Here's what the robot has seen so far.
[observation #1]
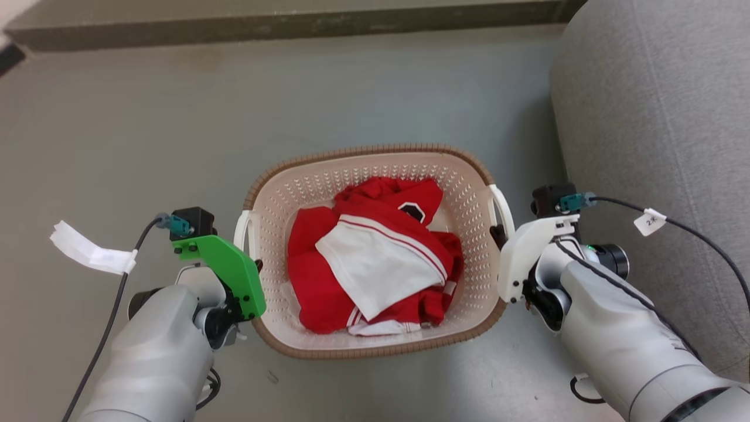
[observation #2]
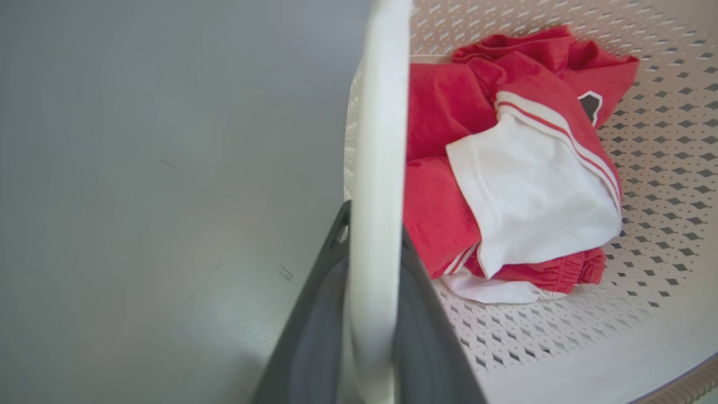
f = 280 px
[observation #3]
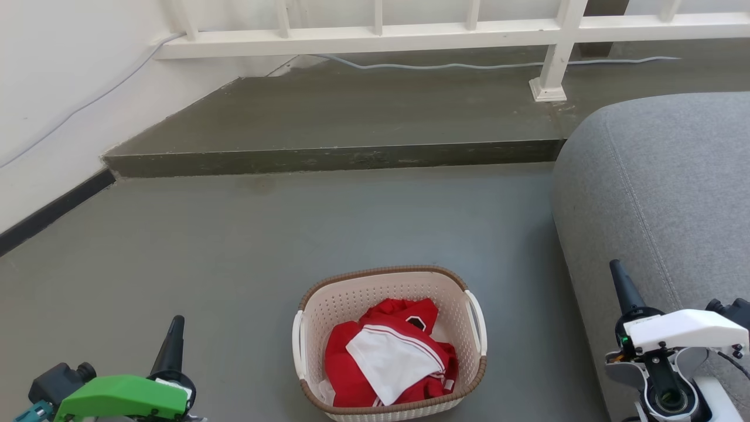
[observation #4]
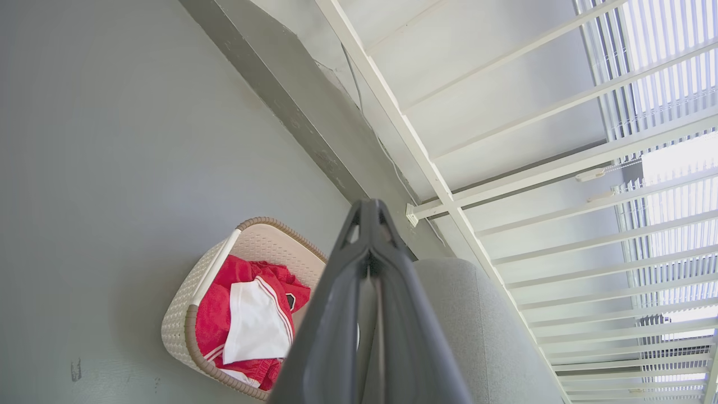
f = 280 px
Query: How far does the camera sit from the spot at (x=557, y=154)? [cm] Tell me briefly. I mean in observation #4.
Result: 98.8 cm from the camera.
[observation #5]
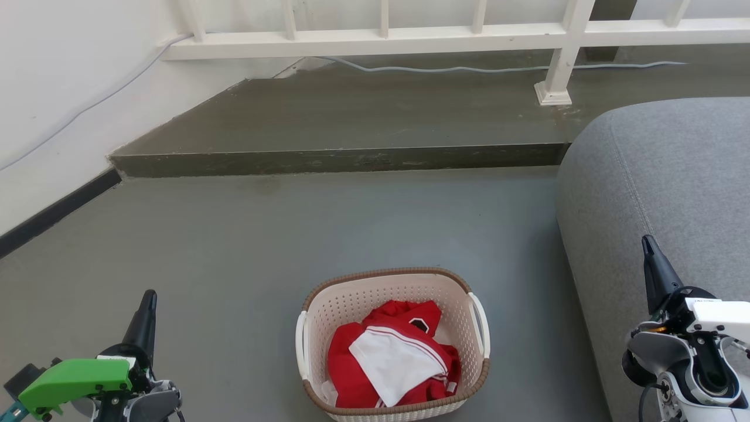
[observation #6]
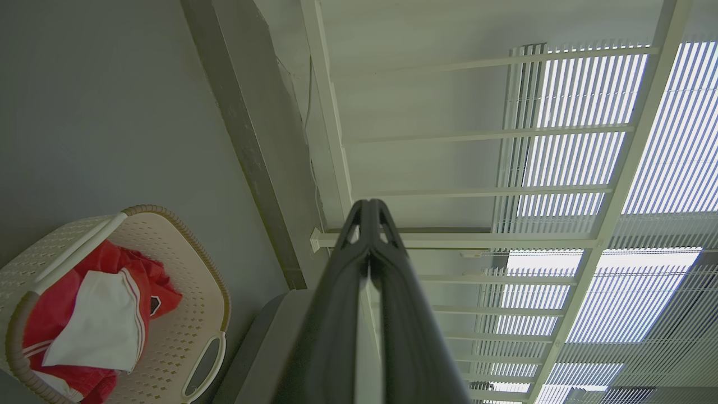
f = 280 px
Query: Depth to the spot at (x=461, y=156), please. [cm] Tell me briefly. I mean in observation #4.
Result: Somewhere near 111.2 cm.
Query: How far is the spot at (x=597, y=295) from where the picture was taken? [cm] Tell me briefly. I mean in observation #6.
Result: The depth is 108.9 cm.
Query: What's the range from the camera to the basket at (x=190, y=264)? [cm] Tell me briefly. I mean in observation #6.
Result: It's roughly 44.6 cm from the lens.
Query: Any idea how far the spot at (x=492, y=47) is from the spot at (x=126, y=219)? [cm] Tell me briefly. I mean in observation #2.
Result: approx 27.6 cm
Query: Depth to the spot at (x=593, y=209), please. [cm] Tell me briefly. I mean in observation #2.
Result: It's 17.1 cm away.
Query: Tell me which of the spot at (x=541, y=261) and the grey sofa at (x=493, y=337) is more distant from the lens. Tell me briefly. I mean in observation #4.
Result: It would be the spot at (x=541, y=261).
